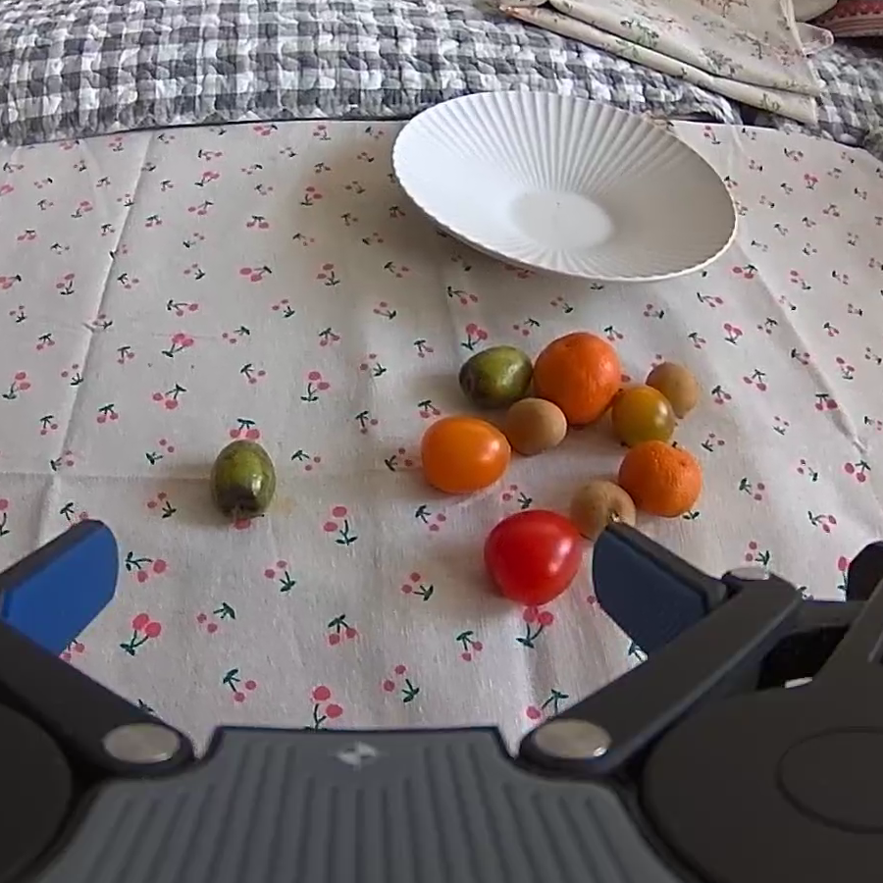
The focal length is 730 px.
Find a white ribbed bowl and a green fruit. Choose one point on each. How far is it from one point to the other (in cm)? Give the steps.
White ribbed bowl: at (569, 185), depth ≈ 47.2 cm
Green fruit: at (242, 469), depth ≈ 29.4 cm
Difference in the image plane ≈ 25.0 cm
Depth difference = 47.2 - 29.4 = 17.8 cm
Total distance = √(difference in the image plane² + depth difference²) = √(25.0² + 17.8²) = 30.7 cm
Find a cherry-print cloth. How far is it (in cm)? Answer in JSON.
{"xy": [57, 340], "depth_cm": 37.5}
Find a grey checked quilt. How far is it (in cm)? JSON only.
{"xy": [181, 22], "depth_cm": 53.8}
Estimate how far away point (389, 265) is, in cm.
41.5
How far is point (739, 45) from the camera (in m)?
0.580
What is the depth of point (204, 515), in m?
0.303
